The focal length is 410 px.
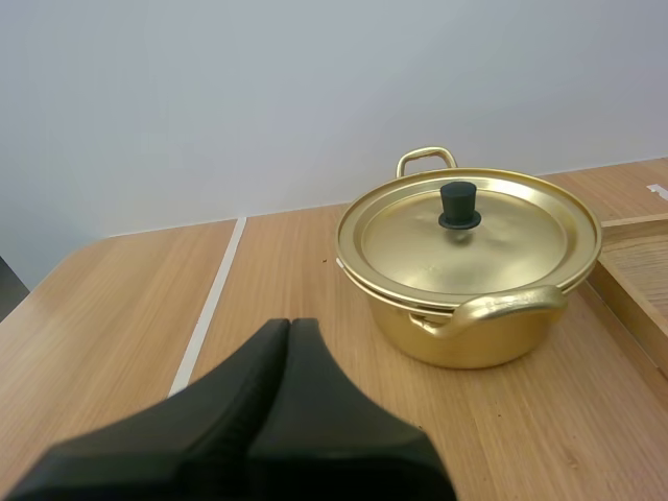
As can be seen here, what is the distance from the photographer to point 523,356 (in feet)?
0.879

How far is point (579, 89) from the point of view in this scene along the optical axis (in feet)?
1.383

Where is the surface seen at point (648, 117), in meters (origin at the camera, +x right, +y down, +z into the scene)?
(0.336, -0.145, 0.439)

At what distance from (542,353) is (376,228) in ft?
0.462

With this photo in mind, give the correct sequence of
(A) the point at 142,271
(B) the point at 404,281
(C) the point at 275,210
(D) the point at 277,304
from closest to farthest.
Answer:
(B) the point at 404,281, (D) the point at 277,304, (A) the point at 142,271, (C) the point at 275,210

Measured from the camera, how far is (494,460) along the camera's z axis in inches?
8.44

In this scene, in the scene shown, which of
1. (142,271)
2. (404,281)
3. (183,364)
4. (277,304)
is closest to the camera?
(404,281)

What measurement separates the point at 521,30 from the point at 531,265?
0.278 m

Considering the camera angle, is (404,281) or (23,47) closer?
(404,281)

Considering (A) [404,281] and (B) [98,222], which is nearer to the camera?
(A) [404,281]

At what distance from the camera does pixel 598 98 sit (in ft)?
1.400

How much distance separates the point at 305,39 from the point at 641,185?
1.235ft

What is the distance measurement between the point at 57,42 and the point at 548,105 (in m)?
0.497

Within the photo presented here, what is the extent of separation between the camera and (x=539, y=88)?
0.420 m

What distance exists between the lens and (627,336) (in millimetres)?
268

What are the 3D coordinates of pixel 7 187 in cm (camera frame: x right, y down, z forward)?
(-38.6, -7.2, 46.4)

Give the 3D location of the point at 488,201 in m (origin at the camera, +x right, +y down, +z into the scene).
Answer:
(0.107, -0.035, 0.295)

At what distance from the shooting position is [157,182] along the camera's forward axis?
47.0 centimetres

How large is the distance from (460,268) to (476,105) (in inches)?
10.25

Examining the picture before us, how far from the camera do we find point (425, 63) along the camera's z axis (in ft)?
1.327

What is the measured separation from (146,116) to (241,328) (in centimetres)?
25.9

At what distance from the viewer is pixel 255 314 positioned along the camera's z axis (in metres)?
0.344
